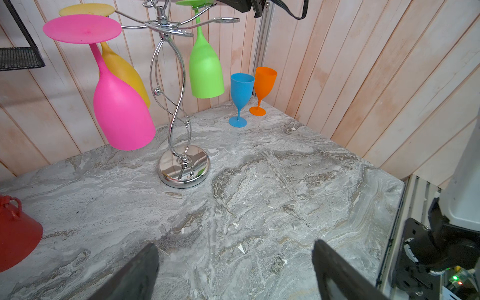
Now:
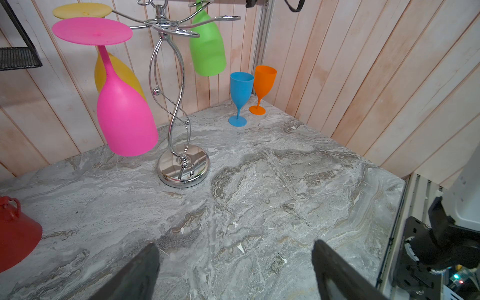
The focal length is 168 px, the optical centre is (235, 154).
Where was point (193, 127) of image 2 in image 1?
[194, 128]
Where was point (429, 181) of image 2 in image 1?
[428, 182]
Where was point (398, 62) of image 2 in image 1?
[398, 64]
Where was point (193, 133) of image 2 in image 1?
[194, 133]
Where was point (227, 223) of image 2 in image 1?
[228, 224]
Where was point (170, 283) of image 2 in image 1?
[171, 283]
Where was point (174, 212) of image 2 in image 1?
[175, 213]
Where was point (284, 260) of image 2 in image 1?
[284, 261]
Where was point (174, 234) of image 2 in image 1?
[175, 234]
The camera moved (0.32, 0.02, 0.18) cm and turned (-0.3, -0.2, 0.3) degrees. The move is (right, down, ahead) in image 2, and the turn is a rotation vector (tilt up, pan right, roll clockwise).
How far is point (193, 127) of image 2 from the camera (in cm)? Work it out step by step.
In image 1: (194, 128)
Lens distortion: small
Corrected for the turn = (194, 128) rotated by (0.3, 0.2, -0.3) degrees = (194, 127)
Disparity in x = 194 - 193 = 1 px, too small to triangulate
Estimated depth: about 62.6 cm
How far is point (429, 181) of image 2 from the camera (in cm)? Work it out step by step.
In image 1: (428, 182)
Lens distortion: small
Corrected for the turn = (428, 182) rotated by (0.3, 0.2, -0.3) degrees = (429, 180)
Disparity in y = 180 - 181 = -1 px, too small to triangulate
Estimated depth: about 56.1 cm
